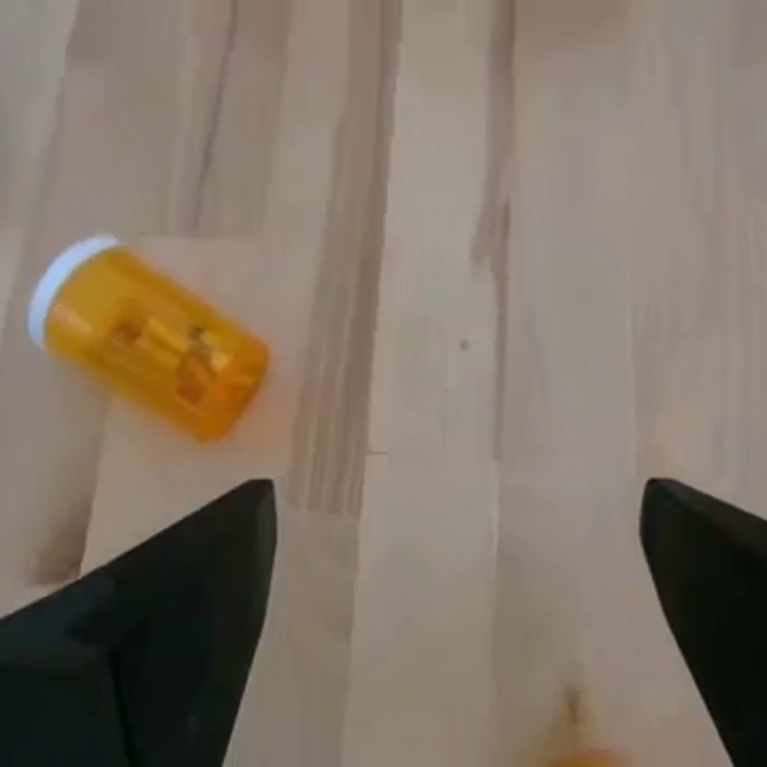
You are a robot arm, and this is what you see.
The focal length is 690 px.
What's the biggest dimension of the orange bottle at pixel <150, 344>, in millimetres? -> 85
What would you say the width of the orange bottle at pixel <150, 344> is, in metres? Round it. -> 0.04
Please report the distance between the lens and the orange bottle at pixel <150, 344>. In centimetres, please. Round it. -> 24
